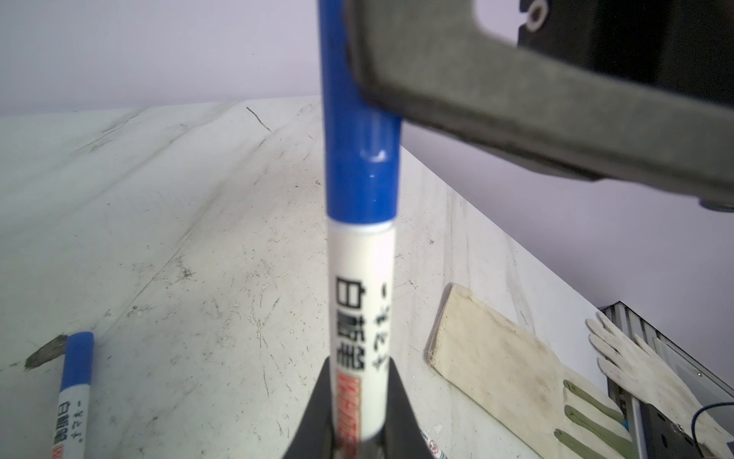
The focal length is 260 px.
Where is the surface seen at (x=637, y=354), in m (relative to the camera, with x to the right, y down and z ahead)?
(0.452, 0.197, 0.421)

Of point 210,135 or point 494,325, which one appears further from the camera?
point 210,135

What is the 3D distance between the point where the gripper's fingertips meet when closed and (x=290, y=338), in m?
0.172

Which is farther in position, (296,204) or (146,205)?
(296,204)

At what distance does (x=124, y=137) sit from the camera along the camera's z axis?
1.037ft

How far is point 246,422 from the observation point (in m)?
0.196

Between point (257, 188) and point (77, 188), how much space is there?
0.170 m

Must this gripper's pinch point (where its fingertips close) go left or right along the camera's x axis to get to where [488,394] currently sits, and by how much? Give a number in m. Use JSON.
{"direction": "right", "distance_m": 0.138}

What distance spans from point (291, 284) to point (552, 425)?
32.0 centimetres

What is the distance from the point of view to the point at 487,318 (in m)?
0.344

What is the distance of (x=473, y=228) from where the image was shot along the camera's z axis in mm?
489

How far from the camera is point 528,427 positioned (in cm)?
27.2

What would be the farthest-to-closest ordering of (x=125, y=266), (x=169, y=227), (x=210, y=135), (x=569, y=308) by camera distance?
(x=569, y=308) > (x=210, y=135) > (x=169, y=227) > (x=125, y=266)

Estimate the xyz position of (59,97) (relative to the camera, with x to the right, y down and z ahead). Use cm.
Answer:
(-34.9, -13.9, 29.7)

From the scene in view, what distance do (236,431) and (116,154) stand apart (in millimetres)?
309

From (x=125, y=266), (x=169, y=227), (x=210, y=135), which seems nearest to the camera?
(x=125, y=266)

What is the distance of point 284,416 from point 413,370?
0.436ft

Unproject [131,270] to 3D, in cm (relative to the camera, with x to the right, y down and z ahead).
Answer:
(-20.5, 3.7, 23.1)

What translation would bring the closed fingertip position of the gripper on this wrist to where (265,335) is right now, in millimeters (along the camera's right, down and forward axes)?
(-89, 45, 143)

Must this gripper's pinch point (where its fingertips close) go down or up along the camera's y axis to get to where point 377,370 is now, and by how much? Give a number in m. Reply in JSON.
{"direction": "up", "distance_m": 0.022}

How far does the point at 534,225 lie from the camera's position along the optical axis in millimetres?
546

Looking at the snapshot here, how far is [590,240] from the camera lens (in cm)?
50.1

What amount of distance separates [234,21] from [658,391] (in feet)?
2.654

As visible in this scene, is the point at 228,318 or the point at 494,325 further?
the point at 494,325

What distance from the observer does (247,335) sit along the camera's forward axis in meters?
0.233

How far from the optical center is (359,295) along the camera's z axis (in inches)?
1.89

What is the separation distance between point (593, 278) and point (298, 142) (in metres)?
0.630
